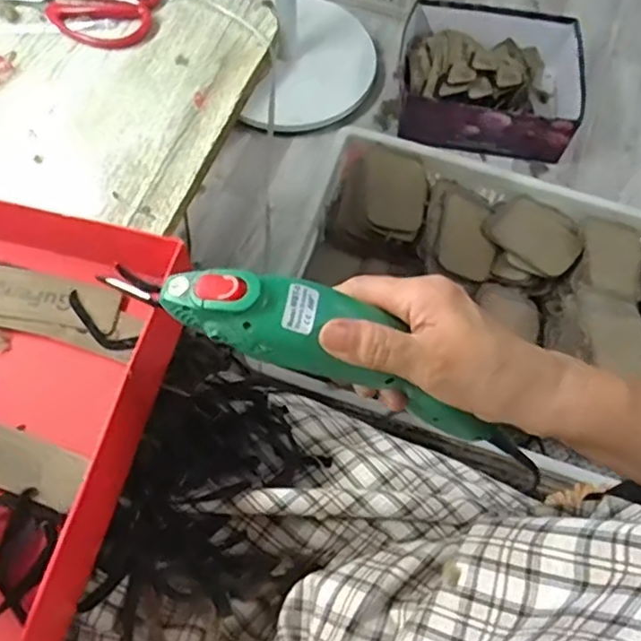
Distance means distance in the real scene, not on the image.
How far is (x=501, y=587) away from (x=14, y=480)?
12.04 inches

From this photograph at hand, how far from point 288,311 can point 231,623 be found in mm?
244

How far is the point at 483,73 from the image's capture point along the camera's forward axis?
1.148m

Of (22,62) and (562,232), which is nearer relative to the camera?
(22,62)

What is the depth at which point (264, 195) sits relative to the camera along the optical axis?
3.882 ft

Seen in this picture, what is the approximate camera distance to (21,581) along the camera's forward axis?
405 mm

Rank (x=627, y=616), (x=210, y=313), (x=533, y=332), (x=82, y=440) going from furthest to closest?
(x=533, y=332)
(x=82, y=440)
(x=210, y=313)
(x=627, y=616)

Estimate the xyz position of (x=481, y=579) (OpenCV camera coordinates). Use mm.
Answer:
(82, 131, 327)

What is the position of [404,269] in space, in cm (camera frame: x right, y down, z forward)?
(12.6, -7.7, 95.2)

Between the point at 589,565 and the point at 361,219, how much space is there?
0.694 m

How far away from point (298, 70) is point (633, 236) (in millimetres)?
713

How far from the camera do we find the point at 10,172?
535 millimetres

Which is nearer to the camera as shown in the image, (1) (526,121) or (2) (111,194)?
(2) (111,194)

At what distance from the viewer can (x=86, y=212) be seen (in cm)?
52.1

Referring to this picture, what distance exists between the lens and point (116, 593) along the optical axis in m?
0.424

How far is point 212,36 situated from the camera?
23.50 inches

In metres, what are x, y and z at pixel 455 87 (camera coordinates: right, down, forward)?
(0.241, -0.415, 1.122)

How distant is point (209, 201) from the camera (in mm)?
1186

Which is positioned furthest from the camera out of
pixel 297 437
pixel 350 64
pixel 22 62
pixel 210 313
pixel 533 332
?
pixel 350 64

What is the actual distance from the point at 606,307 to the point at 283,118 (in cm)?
75.0

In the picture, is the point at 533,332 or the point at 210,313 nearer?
the point at 210,313

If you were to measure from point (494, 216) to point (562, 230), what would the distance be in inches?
4.03

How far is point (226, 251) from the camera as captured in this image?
1131mm
